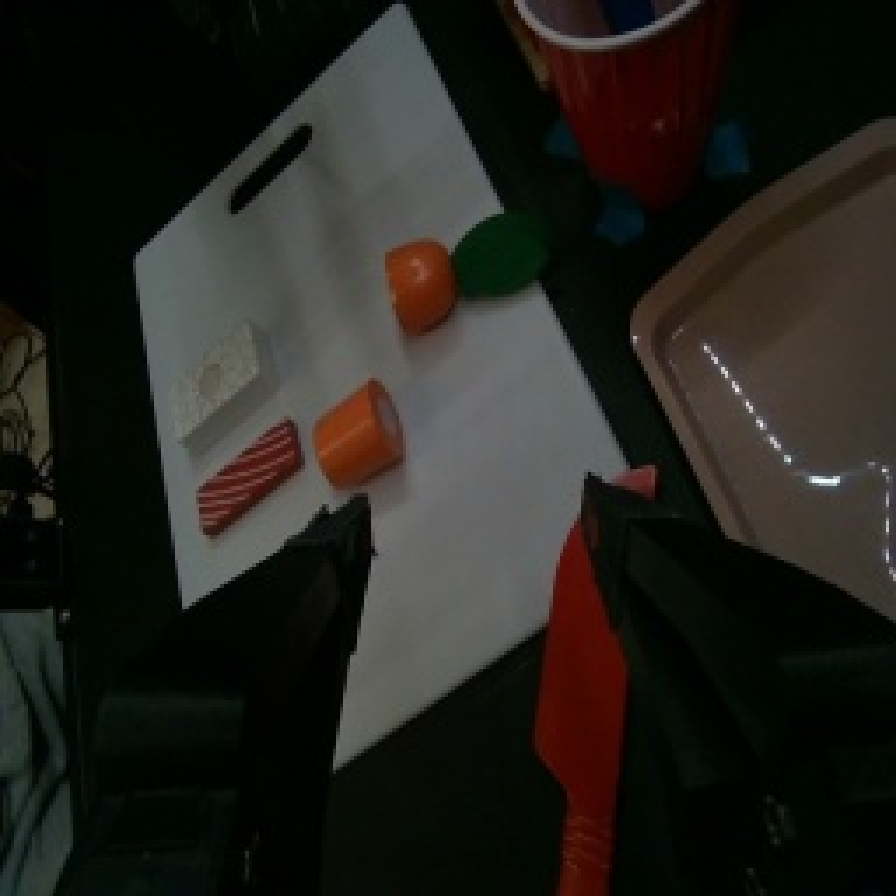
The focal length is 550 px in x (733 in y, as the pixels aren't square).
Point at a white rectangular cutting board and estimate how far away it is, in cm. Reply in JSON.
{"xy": [334, 211], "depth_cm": 40.7}
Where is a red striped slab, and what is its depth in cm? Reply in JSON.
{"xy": [246, 477], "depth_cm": 35.6}
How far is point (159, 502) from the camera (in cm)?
39.6
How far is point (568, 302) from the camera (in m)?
0.314
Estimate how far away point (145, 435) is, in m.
0.421
